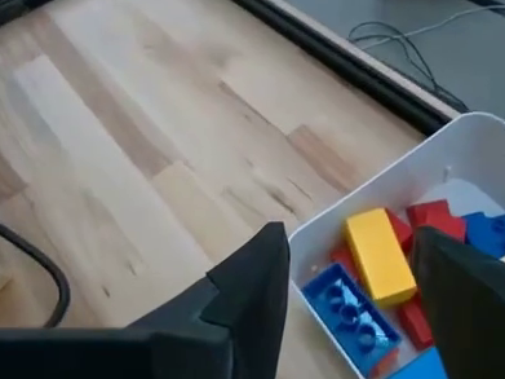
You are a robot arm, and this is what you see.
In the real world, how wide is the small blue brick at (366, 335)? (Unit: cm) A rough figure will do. 3 centimetres.
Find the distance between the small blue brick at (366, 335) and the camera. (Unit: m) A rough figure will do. 0.26 metres.
